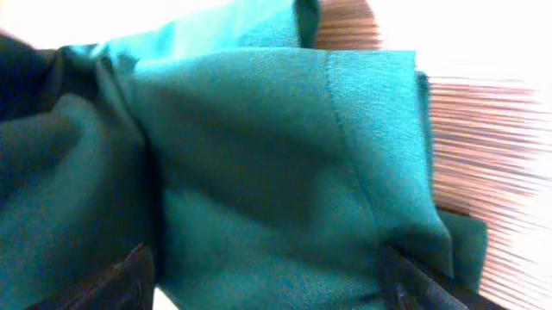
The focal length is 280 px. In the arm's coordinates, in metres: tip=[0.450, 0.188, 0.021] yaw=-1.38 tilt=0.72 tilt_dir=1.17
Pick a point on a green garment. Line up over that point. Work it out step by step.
Green garment: pixel (233, 151)
Where the gripper would land: (294, 244)
Error right in the image: about -0.023 m
Error up in the image: about 0.035 m
Image right, in the arm's axes = (cos(yaw), sin(yaw)) = (cos(-1.38), sin(-1.38)) = (0.190, -0.982)
Image up, in the arm's axes = (-sin(yaw), cos(yaw)) = (0.982, 0.190)
Move = error right * image right + error up * image up = -0.023 * (0.190, -0.982) + 0.035 * (0.982, 0.190) = (0.030, 0.029) m
New position = tip + move = (0.450, 0.188) + (0.030, 0.029) = (0.480, 0.217) m
Length of the move = sqrt(0.030^2 + 0.029^2) = 0.042 m
Lined up to begin with (within 0.02 m)? 0.042 >= 0.02, so no
